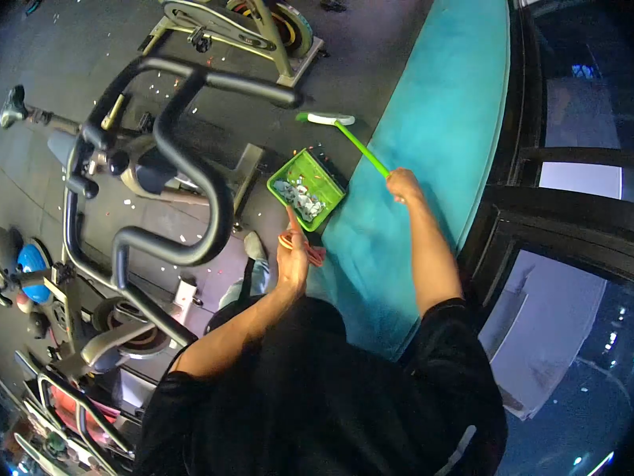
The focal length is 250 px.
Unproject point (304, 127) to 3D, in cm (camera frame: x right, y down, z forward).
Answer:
(-6.3, -58.0, 119.4)

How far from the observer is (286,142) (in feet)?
3.938

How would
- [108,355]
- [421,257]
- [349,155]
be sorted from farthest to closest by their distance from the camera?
[349,155]
[108,355]
[421,257]

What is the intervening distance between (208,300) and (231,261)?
0.267 metres

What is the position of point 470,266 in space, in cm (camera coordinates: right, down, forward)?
(33.2, 6.0, 45.0)

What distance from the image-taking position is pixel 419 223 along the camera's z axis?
1.428 feet

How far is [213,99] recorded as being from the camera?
3.688ft

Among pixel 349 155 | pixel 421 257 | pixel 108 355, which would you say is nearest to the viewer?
pixel 421 257

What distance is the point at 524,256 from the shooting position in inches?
44.32

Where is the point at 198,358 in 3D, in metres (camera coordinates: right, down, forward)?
(-0.169, 0.176, 0.292)

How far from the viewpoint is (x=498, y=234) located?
0.425 meters

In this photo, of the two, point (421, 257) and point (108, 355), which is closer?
point (421, 257)

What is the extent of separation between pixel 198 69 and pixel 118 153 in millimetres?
233

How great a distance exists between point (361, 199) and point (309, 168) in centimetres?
31.9

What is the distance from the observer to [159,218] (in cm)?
118.8

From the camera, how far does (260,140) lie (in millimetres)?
1172

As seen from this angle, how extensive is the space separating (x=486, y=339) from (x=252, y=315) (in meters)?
1.554

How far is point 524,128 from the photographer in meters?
0.398

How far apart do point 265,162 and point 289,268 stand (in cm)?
91.7

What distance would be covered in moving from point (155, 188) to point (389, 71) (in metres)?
1.386

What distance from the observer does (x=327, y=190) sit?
121.8 centimetres
